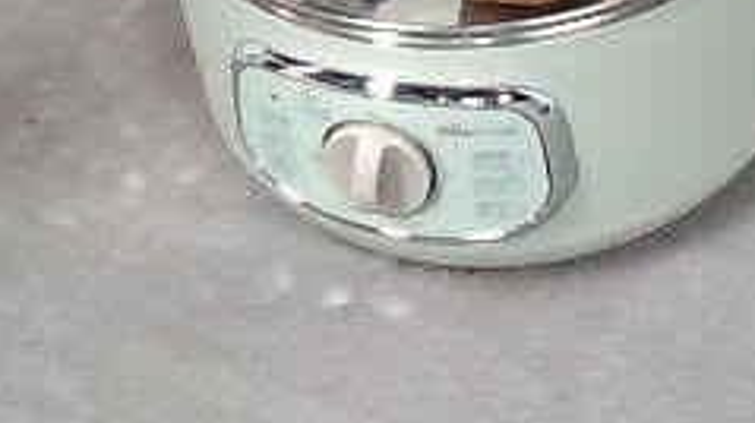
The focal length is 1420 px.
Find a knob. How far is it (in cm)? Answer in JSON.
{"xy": [386, 175], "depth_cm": 47.0}
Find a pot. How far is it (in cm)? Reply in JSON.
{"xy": [434, 127], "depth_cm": 45.3}
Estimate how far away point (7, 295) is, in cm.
57.2
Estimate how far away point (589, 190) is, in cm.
48.2
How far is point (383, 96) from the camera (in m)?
0.450
